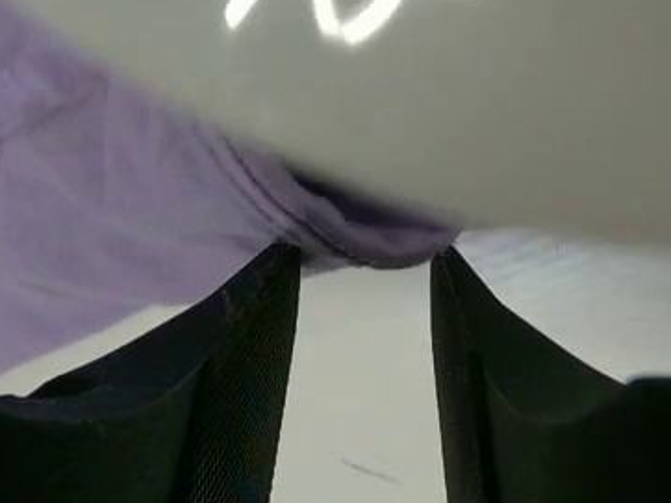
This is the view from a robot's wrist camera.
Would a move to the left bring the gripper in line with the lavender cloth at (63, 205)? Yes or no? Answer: yes
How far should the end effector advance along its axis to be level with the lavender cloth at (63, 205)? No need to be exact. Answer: Roughly 3 centimetres.
